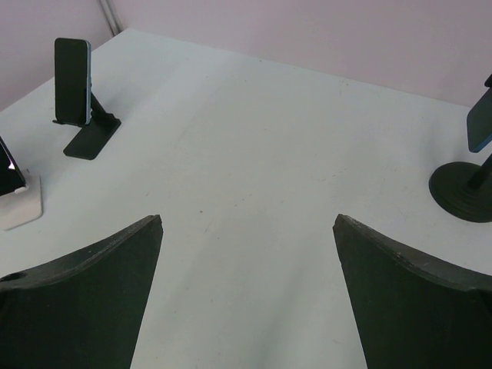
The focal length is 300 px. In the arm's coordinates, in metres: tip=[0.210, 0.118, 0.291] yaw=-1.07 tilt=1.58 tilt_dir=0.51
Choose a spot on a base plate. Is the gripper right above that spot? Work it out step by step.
Base plate: at (467, 204)
Going straight down, the gripper lands at: (264, 345)
Offset right in the picture ≈ 0.308 m
Offset up in the picture ≈ 0.182 m
Picture right, in the arm's axes = (cos(yaw), sin(yaw)) = (cos(-1.07), sin(-1.07)) = (0.480, -0.877)
Picture up, in the arm's axes = (-sin(yaw), cos(yaw)) = (0.877, 0.480)
Move = offset right * picture right + offset up * picture up = 0.308 * (0.480, -0.877) + 0.182 * (0.877, 0.480) = (0.307, -0.183) m
Target = tip + move = (0.210, 0.118) + (0.307, -0.183) = (0.517, -0.065) m
Length of the move = sqrt(0.307^2 + (-0.183)^2) = 0.357 m
Lined up (within 0.02 m)? 0.357 >= 0.02, so no
